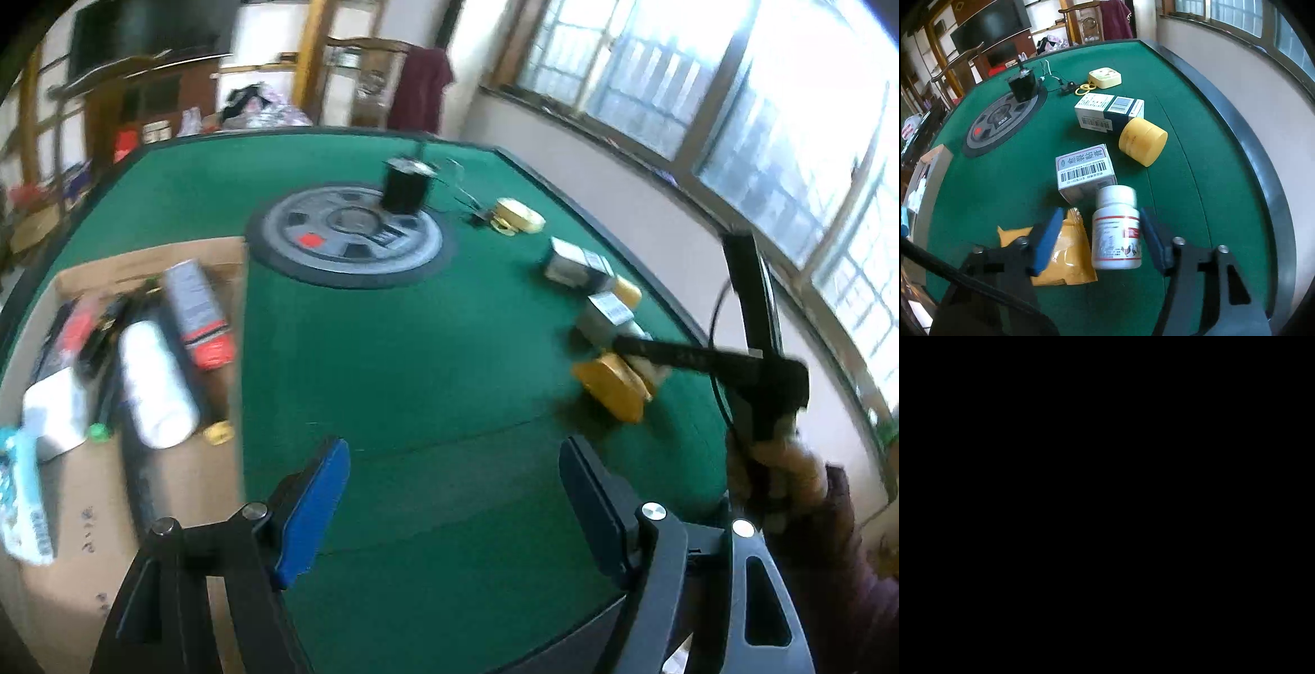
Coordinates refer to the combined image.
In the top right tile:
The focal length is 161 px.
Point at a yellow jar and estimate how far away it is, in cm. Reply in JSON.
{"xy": [1143, 141], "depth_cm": 14.5}
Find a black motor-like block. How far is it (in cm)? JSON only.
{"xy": [1022, 85], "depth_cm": 26.2}
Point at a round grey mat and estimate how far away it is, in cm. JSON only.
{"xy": [1005, 122], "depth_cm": 26.2}
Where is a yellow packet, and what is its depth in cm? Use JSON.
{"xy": [1066, 247], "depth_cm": 11.1}
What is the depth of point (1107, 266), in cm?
8.8
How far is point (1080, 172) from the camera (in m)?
0.13
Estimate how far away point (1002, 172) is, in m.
0.19
